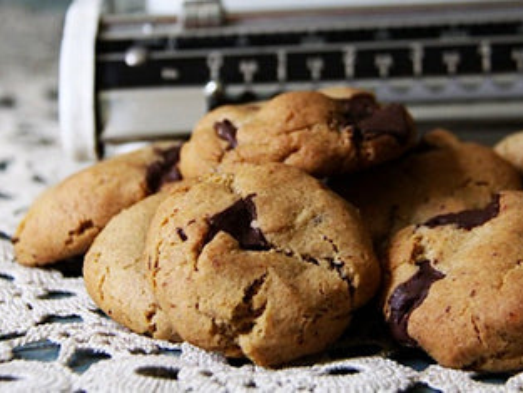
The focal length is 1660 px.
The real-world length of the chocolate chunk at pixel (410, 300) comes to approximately 21 mm.
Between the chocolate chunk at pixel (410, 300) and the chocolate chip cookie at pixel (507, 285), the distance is 26 mm.
